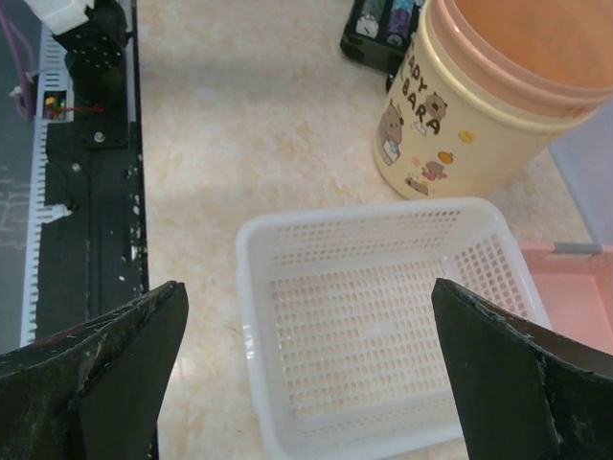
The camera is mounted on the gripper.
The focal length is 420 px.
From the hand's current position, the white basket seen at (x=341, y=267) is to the right.
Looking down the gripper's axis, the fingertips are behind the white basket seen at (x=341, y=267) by 25.4 centimeters.
